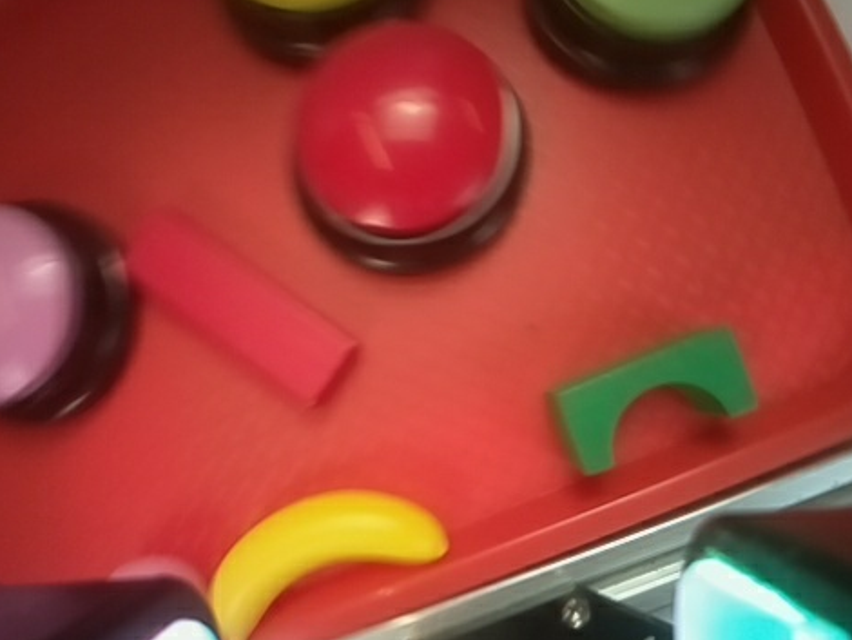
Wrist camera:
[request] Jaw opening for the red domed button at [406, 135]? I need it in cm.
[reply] 7.6 cm.
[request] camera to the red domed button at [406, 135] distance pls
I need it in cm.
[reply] 19.2 cm.
